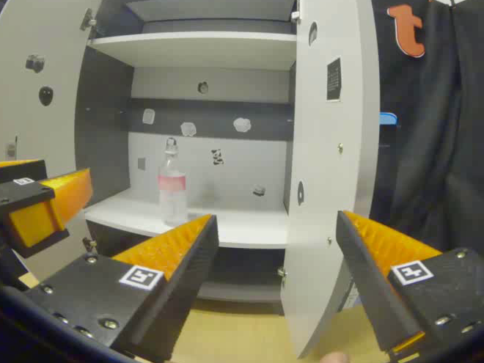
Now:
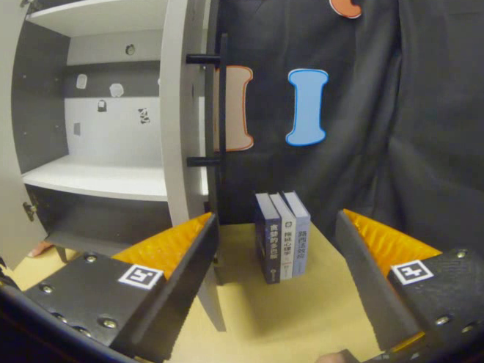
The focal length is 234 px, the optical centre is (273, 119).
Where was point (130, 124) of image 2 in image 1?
[201, 164]
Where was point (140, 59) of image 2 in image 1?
[214, 98]
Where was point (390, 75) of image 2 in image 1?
[450, 113]
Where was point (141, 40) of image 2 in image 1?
[215, 78]
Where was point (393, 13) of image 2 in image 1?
[452, 50]
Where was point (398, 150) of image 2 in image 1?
[454, 187]
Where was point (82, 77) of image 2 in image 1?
[149, 112]
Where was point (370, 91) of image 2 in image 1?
[433, 131]
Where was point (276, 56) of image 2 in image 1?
hidden
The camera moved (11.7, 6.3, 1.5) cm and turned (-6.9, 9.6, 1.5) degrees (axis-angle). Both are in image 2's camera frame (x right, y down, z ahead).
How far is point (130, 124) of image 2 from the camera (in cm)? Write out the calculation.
Match in image 1: (201, 164)
Lens distortion: too large to triangulate
Depth ≈ 60.1 cm
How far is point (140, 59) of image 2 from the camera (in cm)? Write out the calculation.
Match in image 1: (214, 98)
Lens distortion: too large to triangulate
Depth ≈ 58.8 cm
